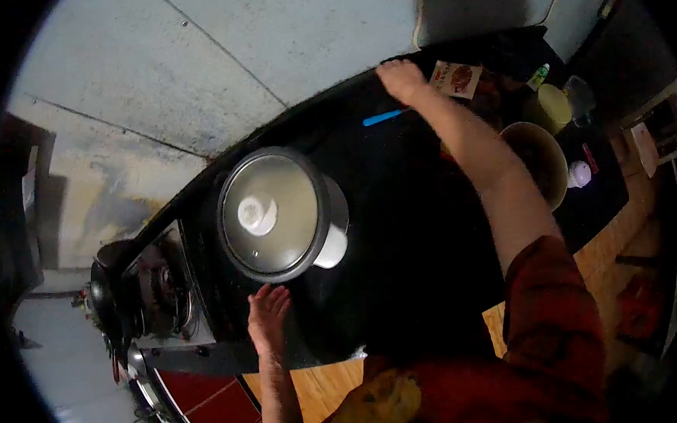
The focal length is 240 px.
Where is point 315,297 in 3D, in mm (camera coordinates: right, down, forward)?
(-48, 178, 464)

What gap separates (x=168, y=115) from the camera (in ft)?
1.046

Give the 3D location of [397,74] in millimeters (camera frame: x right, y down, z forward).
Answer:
(101, -243, 357)

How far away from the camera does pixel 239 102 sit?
15.65 inches

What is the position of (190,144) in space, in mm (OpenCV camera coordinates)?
(-332, -148, 436)

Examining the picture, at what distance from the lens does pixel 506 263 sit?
0.607 feet

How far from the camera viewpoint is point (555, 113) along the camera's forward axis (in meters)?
0.296

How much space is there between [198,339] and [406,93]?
0.720 m

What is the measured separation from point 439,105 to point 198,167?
1.853ft

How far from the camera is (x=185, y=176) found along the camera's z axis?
20.76 inches

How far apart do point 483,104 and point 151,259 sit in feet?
2.987

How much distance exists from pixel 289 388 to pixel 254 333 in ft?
0.424

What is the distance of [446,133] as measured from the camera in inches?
11.47

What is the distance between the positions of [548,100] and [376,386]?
0.602 m

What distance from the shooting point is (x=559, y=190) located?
0.913ft

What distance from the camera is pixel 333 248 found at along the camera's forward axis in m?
0.327

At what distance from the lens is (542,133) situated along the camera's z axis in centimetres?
27.7
